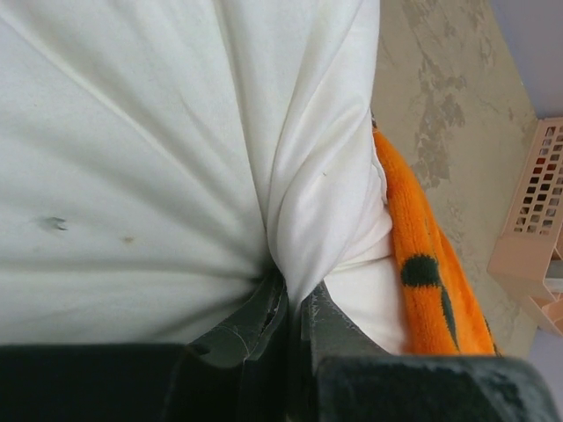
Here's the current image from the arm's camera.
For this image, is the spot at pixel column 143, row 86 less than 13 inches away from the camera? yes
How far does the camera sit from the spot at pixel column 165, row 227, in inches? 6.0 inches
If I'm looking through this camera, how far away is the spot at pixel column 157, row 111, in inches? 5.8 inches
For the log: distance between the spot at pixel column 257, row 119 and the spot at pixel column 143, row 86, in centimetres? 4.4 centimetres
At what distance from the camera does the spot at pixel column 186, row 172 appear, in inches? 5.9 inches
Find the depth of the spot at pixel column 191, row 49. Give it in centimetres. 14.7 centimetres
